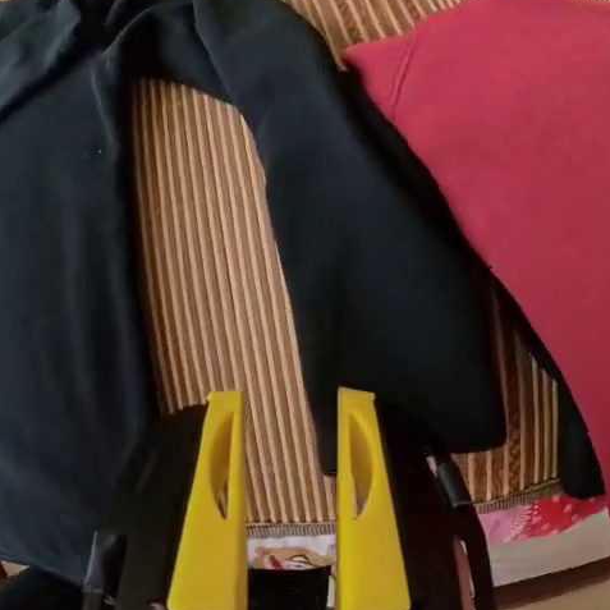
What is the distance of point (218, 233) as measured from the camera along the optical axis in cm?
24.0

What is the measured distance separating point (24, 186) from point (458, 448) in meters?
0.38

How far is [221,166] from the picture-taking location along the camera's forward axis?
0.799ft

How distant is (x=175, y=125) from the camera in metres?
0.25

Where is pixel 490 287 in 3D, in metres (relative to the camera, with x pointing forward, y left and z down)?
(0.218, -0.119, -0.017)

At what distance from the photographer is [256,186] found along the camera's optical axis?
0.24 m

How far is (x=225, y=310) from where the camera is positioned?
0.24m

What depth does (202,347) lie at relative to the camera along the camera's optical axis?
0.772ft

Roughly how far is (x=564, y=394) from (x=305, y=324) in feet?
0.61

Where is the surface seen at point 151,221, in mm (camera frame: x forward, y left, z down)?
(245, 108, -64)

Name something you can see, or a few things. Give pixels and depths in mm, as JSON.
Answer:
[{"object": "striped bamboo mat", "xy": [209, 289], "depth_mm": 238}, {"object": "shirt", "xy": [3, 289], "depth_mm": 237}]

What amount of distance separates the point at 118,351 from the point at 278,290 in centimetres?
11.9

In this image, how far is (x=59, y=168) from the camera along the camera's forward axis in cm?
24.1

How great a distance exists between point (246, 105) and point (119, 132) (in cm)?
10.1

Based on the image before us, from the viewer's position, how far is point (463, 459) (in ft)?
0.68
